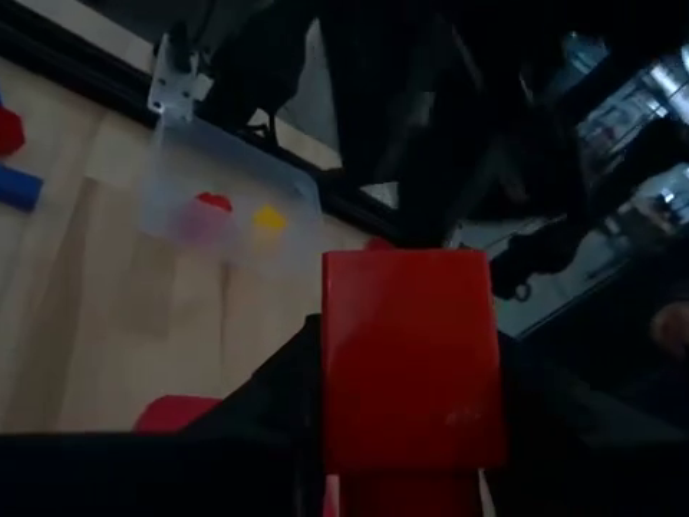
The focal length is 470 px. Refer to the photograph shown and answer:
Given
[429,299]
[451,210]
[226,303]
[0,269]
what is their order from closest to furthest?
[429,299], [451,210], [0,269], [226,303]

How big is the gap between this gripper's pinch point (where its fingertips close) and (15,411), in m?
0.287

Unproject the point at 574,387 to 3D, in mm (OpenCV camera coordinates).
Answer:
(36, 20, 71)

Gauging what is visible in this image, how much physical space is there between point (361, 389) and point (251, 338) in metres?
0.373

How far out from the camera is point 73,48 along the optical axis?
512 mm

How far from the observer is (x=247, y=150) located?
530 millimetres

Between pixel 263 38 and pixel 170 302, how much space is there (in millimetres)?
287

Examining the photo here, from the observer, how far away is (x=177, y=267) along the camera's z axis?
1.430 ft

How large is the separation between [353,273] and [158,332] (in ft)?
1.099

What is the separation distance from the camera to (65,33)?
515mm

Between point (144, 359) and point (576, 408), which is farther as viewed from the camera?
point (144, 359)

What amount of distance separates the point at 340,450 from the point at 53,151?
45.4cm

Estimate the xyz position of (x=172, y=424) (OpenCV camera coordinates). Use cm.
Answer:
(-10.1, 9.8, 27.8)

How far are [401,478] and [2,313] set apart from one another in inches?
13.19

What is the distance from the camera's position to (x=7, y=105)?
42.6 cm

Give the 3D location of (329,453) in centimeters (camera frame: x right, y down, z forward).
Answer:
(-0.2, 3.3, 7.8)

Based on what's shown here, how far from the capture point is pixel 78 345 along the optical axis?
33.4 cm

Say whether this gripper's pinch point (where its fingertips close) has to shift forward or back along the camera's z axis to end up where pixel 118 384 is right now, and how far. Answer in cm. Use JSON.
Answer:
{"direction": "forward", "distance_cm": 22.6}

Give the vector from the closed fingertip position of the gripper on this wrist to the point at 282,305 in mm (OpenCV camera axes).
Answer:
(-80, 29, 385)

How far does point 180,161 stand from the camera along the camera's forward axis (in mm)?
512

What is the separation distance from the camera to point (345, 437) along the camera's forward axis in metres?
0.079

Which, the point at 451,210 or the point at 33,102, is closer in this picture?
the point at 451,210

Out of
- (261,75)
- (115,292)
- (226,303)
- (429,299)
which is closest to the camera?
(429,299)

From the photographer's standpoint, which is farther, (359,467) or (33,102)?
(33,102)

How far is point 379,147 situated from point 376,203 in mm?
631

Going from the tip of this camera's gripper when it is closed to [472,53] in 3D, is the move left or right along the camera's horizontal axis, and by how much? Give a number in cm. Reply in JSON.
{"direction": "right", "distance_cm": 3.3}

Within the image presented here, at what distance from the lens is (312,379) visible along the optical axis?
2.92 inches
